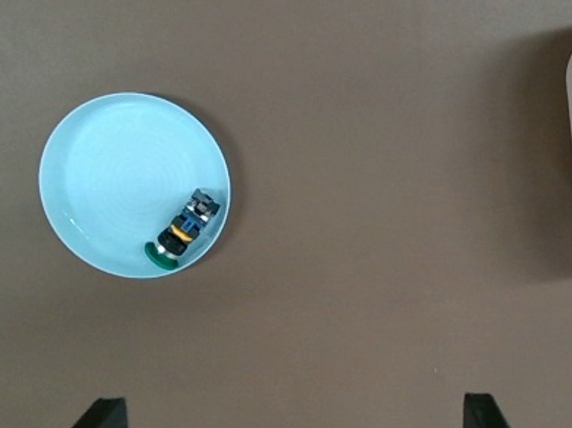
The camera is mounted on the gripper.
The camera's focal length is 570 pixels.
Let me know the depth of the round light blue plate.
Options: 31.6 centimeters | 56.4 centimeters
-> 56.4 centimeters
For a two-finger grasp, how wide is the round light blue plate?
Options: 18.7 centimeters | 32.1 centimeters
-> 18.7 centimeters
